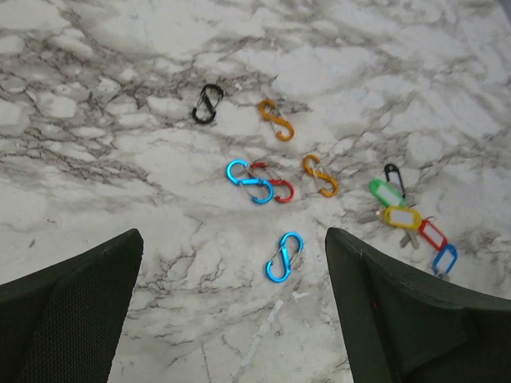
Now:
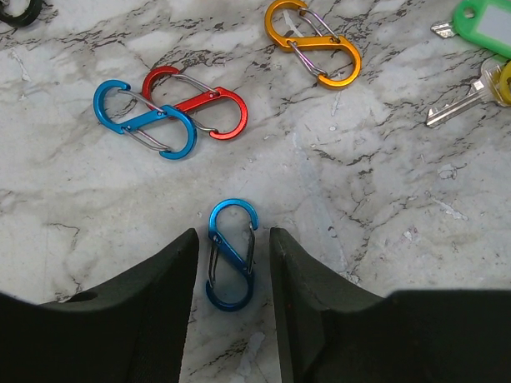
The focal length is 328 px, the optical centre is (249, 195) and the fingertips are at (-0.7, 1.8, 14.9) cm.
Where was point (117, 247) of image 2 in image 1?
[220, 237]
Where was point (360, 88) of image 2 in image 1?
[335, 199]
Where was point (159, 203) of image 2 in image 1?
[245, 221]
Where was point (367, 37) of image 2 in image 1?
[339, 180]
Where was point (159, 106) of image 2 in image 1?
[260, 178]
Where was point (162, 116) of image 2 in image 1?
[258, 183]
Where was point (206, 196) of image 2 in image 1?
[267, 225]
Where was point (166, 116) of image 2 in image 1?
[259, 183]
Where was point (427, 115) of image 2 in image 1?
[359, 218]
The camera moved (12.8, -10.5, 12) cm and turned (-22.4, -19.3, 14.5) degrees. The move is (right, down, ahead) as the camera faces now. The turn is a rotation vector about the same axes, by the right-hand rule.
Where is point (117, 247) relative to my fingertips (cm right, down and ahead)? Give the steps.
Match in image 1: (220, 237)
Lens distortion: small
Corrected for the turn = (220, 237) rotated by (22.4, 19.3, -14.5) degrees = (328, 97)
Shift in x = 328 − 117 = 211 px
Pixels from centre = 328 − 249 = 79 px
Depth = (focal length × move right − pixels from centre × move ahead) / shift = (328 × 12.8 − 79 × 12) / 211 = (4198.4 − 948) / 211 = 3250.4 / 211 = 15.4 cm
Right of the camera = (x − centre x) × depth / focal length = (117 − 249) × 15.4 / 328 = -6.2 cm
Down from the camera = (y − centre y) × depth / focal length = (247 − 195) × 15.4 / 328 = 2.4 cm
From the fingertips = (right, down, depth) − fingertips = (-6.2, 2.4, 15.4) − (-0.7, 1.8, 14.9) = (-5.5, 0.6, 0.5) cm
Would closing now pinch that exact spot? no
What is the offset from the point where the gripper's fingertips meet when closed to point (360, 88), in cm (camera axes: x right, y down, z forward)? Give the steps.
Match in image 1: (335, 199)
Lens distortion: small
Corrected for the turn = (335, 199) rotated by (22.4, 19.3, -14.5) degrees = (466, 7)
Shift in x = 466 − 360 = 106 px
Pixels from centre = 466 − 249 = 217 px
Depth = (focal length × move right − pixels from centre × move ahead) / shift = (328 × 12.8 − 217 × 12) / 106 = (4198.4 − 2604) / 106 = 1594.4 / 106 = 15.0 cm
Right of the camera = (x − centre x) × depth / focal length = (360 − 249) × 15.0 / 328 = 5.1 cm
Down from the camera = (y − centre y) × depth / focal length = (88 − 195) × 15.0 / 328 = -4.9 cm
From the fingertips = (right, down, depth) − fingertips = (5.1, -4.9, 15.0) − (-0.7, 1.8, 14.9) = (5.8, -6.7, 0.1) cm
Would closing now pinch that exact spot? no
